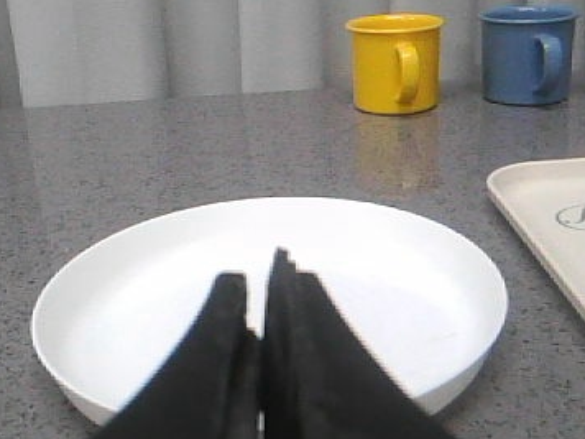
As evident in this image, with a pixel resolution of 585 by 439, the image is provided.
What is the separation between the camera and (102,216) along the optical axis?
1.520 ft

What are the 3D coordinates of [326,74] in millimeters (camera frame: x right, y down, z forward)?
(31, -133, 731)

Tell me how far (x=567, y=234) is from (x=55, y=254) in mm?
257

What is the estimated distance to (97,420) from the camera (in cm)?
27.3

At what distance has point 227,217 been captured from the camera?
0.41m

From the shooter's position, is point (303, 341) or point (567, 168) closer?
point (303, 341)

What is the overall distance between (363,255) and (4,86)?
467mm

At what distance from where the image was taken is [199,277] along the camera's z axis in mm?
379

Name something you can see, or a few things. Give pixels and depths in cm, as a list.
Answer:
- round white plate (334, 262): 38.8 cm

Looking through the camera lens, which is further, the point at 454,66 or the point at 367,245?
the point at 454,66

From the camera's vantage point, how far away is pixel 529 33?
59.5 cm

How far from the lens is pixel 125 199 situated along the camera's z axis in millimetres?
487

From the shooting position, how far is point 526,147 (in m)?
0.53

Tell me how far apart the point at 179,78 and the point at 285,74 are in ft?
0.32

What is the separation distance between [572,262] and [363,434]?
316 millimetres

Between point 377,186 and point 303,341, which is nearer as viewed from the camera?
point 303,341

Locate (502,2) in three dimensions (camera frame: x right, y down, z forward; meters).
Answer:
(0.190, -0.196, 0.723)

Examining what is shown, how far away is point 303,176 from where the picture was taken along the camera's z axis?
1.662 ft
